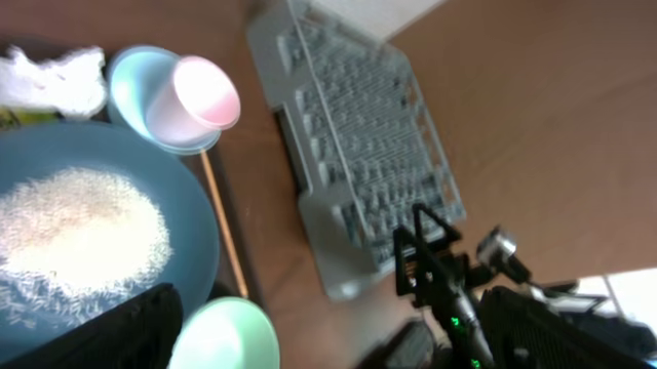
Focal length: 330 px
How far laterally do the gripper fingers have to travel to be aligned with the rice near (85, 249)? left: 8.5 inches
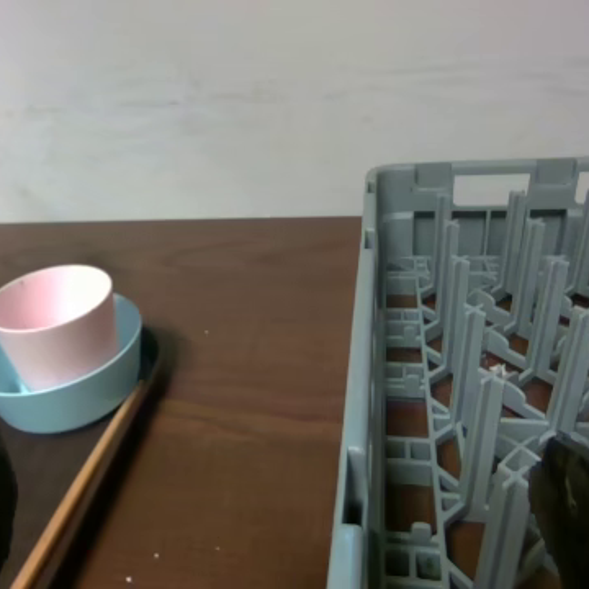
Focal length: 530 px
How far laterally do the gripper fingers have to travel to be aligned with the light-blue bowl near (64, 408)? left: 4.9 inches
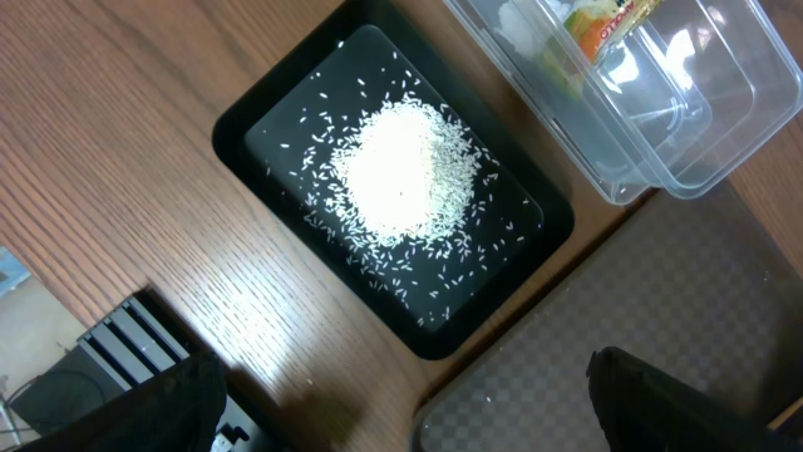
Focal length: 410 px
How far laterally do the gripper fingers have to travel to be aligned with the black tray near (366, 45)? left: 1.4 inches
